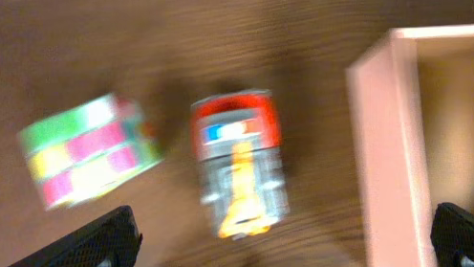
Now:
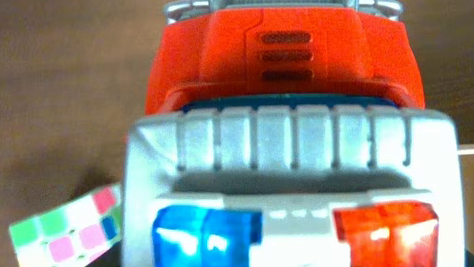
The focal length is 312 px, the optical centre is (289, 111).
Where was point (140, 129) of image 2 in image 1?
moved
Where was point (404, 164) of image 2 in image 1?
moved
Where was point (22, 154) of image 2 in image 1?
[34, 80]
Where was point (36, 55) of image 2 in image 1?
out of view
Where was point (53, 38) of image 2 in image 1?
out of view
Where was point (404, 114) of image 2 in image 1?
moved
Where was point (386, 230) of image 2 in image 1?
moved
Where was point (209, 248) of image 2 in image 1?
out of view
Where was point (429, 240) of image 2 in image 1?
moved
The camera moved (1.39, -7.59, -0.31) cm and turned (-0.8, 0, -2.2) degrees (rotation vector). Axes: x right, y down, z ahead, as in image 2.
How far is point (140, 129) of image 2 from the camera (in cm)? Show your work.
Match in image 1: it moved, so can't triangulate
Estimated depth ~ 6.0 cm
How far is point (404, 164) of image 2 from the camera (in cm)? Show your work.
Match in image 1: it moved, so can't triangulate
Estimated depth ~ 6.1 cm
